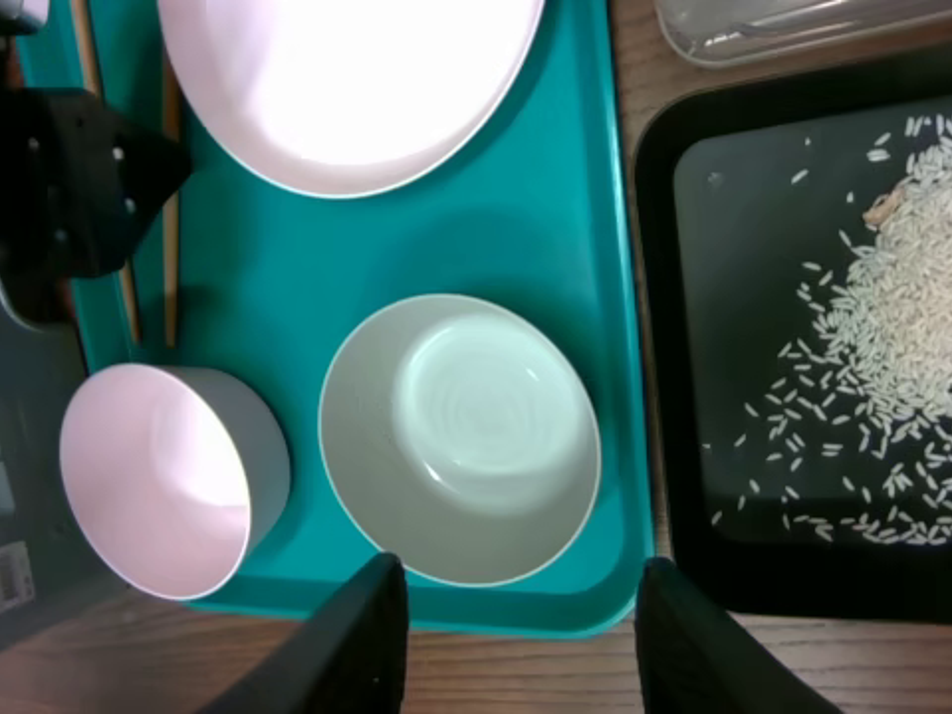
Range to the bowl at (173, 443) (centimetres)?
around 35.0 centimetres
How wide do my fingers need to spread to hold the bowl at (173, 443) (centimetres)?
around 12.0 centimetres
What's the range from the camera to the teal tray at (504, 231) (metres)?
around 0.282 metres
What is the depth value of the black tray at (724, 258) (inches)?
around 10.0 inches
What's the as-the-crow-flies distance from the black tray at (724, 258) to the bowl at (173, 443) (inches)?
around 11.8 inches
